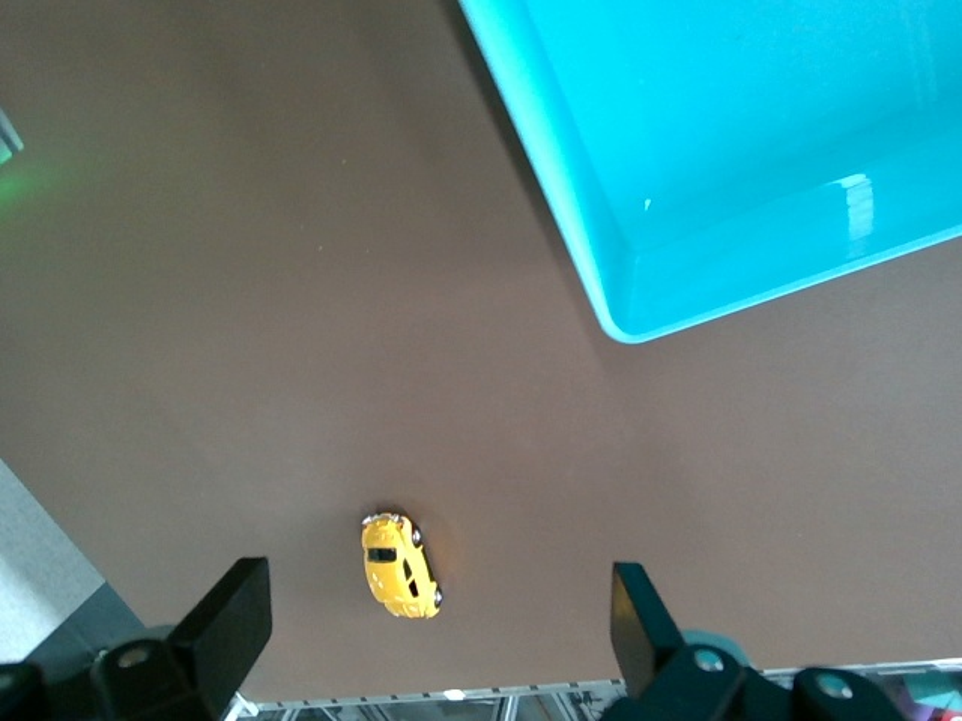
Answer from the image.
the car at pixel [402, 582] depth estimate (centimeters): 46.4
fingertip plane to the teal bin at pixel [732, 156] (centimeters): 15.9
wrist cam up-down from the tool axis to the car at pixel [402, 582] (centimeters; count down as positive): 15.0
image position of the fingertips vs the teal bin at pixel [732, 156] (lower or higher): lower
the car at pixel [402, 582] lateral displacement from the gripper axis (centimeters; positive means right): -5.3
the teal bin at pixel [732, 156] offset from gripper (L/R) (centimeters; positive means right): 14.3
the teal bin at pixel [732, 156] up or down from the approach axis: up
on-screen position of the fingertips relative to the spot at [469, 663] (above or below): above
